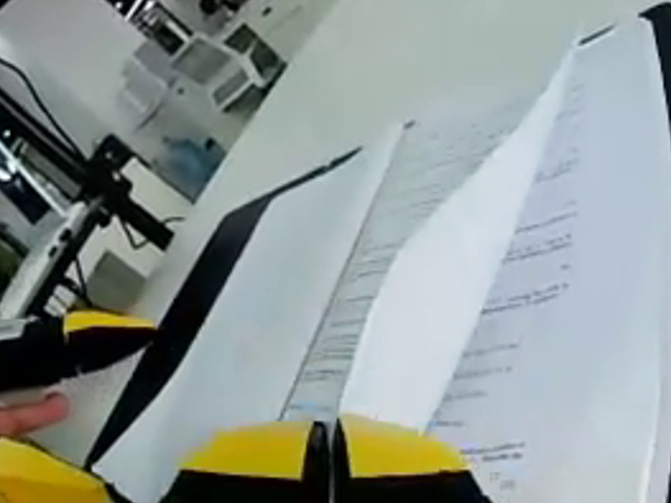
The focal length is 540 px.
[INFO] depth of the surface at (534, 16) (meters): 0.35
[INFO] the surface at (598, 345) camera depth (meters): 0.16
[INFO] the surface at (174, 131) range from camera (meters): 4.11
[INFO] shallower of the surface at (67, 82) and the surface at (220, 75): surface at (220, 75)
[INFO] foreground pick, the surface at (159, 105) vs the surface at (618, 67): surface at (618, 67)
